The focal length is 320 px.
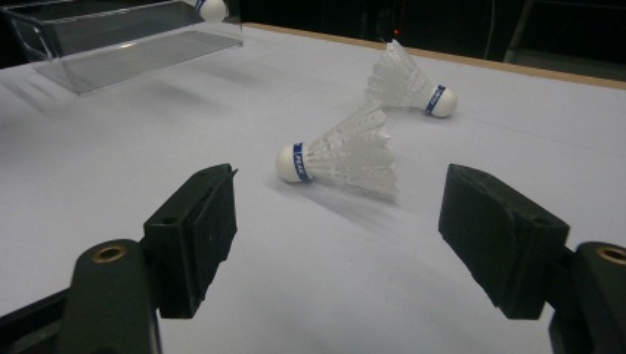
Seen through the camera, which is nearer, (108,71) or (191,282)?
(191,282)

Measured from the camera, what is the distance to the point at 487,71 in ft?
1.26

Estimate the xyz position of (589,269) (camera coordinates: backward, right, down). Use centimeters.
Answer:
(-6.0, 5.2, 1.7)

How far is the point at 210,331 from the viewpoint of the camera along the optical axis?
5.56 inches

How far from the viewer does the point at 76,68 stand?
34.4cm

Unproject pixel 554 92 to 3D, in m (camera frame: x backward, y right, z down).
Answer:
(-0.333, 0.253, -0.089)

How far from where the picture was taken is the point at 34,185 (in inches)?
9.05

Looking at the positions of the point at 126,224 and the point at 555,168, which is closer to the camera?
the point at 126,224

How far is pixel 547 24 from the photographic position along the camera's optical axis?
128.9 centimetres

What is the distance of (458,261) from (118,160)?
0.828 feet

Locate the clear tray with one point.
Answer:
(111, 44)

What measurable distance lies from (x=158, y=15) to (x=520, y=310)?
1.471 ft

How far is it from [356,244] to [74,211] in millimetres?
181

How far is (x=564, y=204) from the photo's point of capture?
0.650 ft

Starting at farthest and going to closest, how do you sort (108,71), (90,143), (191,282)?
(108,71) → (90,143) → (191,282)

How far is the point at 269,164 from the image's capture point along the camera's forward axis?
0.794 ft

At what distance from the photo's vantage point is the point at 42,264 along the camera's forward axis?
0.17 metres

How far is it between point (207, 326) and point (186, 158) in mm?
146
